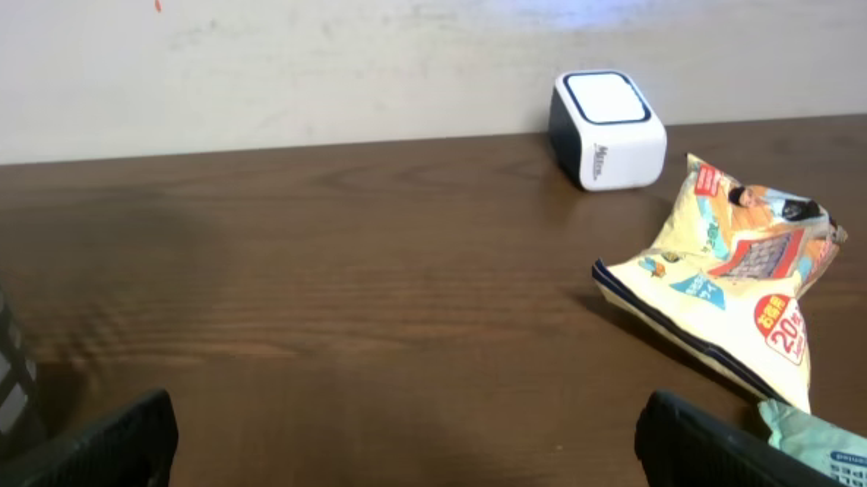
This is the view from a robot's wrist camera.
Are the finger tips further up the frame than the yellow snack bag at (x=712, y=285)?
no
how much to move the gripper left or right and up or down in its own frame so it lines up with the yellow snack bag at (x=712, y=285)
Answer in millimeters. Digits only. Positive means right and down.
[+204, +85]
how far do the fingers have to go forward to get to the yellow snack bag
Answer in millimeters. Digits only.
197
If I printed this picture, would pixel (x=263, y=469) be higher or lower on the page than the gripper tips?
lower
